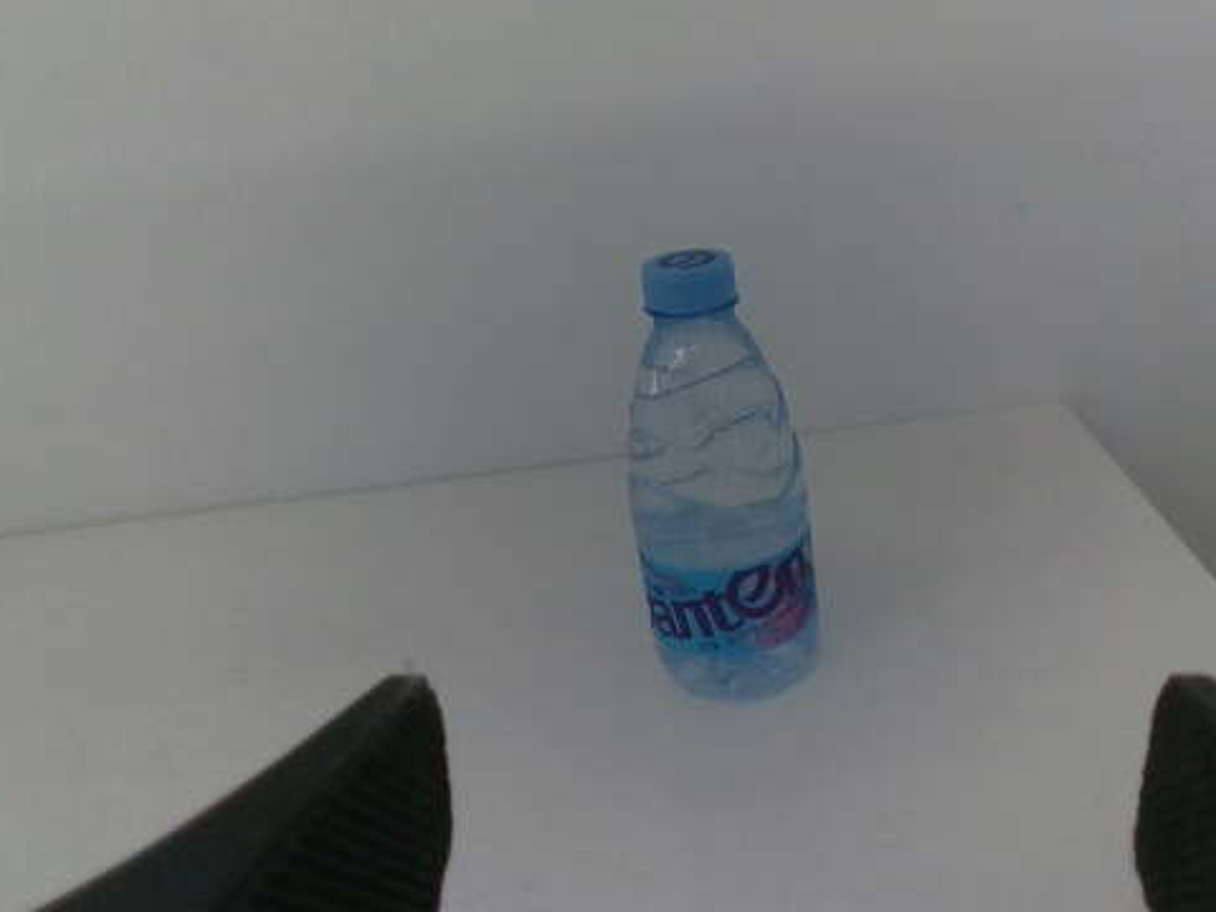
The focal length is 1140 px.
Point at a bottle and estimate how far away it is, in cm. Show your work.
Pixel: (715, 454)
Opposite edges: (695, 252), (737, 696)
Size in pixels = sqrt((737 - 695)^2 + (696 - 252)^2) = 446 px
True size ≈ 16.5 cm
Distance = focal length * true size / size in pixels = 1140 * 16.5 / 446 = 42.2 cm
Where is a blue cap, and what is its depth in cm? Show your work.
Pixel: (687, 277)
Opposite edges: (644, 290), (734, 275)
Size in pixels = sqrt((734 - 644)^2 + (290 - 275)^2) = 91 px
True size ≈ 3.0 cm
Distance = focal length * true size / size in pixels = 1140 * 3.0 / 91 = 37.6 cm
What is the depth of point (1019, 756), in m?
0.395
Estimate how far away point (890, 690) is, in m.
0.435
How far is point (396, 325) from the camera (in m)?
0.619
